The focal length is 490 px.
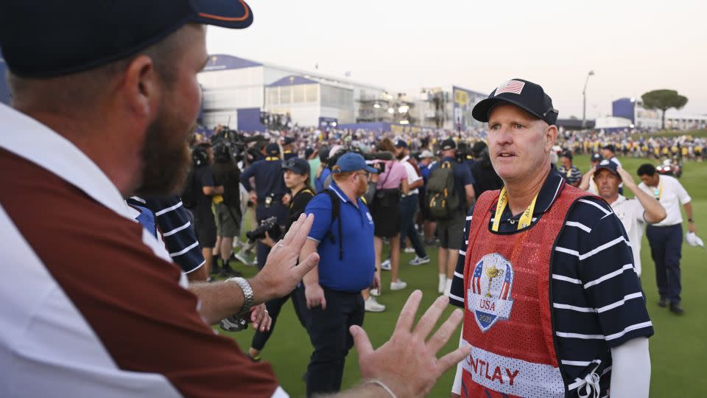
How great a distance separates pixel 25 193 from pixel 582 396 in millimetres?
1980

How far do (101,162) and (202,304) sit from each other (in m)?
0.99

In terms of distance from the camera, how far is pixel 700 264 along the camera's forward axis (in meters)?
9.09

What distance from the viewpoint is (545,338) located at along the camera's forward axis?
1.97 m

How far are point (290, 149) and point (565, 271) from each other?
23.3ft

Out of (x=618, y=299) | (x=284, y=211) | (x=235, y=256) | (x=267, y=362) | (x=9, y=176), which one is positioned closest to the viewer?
(x=9, y=176)

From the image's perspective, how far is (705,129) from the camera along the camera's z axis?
2306 inches

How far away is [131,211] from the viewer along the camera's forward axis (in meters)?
1.87

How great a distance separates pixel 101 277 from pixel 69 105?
1.14 feet

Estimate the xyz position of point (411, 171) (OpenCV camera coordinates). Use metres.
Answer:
(1.01, -0.48, 8.65)

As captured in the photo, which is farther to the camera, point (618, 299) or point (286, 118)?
point (286, 118)

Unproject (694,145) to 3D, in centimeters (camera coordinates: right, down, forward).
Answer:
(2679, -420, 3884)

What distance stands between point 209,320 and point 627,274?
5.19 ft

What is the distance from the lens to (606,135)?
55.8 meters

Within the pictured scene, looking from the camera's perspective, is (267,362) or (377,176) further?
(377,176)

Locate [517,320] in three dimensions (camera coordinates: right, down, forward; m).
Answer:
(0.69, 0.51, 2.07)

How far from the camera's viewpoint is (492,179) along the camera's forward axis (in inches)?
300

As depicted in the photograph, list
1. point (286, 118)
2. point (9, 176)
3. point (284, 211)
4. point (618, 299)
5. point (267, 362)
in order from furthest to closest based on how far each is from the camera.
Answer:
point (286, 118) → point (284, 211) → point (618, 299) → point (267, 362) → point (9, 176)

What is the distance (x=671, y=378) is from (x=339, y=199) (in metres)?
3.59

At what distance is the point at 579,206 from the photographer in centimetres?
204

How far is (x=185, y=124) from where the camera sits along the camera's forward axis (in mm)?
1015

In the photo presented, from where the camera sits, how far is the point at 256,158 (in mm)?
9352

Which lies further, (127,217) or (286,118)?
(286,118)
